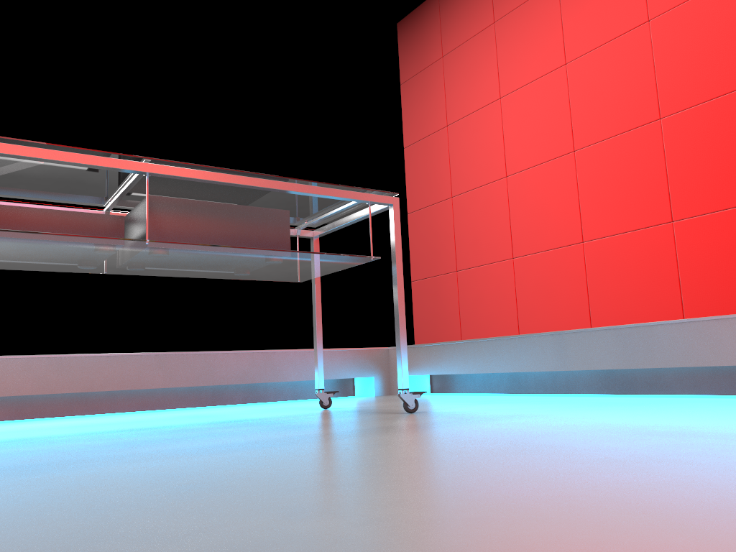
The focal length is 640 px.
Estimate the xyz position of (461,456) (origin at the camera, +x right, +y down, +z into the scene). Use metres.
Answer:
(0.14, 0.27, 0.96)

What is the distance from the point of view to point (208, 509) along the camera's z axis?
25.9 inches

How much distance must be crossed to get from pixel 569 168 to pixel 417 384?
1.42 meters

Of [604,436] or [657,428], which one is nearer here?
[604,436]

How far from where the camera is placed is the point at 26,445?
145 cm

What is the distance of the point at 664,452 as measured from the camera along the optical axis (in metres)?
0.91

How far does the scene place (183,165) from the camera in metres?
1.66

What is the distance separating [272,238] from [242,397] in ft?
4.70

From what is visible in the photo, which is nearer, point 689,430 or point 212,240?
point 689,430

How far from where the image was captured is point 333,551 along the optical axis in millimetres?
485

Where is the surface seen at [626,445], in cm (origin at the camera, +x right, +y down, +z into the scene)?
(40, 27, 100)

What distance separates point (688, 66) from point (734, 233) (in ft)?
2.65

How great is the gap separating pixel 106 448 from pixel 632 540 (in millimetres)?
1123

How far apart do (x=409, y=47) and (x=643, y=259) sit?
253 cm

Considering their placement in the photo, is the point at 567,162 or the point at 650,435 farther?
the point at 567,162

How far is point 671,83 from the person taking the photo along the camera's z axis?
2980mm

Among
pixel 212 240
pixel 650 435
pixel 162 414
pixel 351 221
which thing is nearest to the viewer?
pixel 650 435

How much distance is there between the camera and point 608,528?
0.51 metres

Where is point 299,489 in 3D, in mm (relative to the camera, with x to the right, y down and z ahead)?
(-81, 251, 749)

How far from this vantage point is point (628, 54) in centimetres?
318

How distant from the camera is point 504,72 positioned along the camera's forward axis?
153 inches

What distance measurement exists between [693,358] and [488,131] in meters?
2.30

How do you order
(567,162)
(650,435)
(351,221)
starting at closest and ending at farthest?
(650,435) → (351,221) → (567,162)
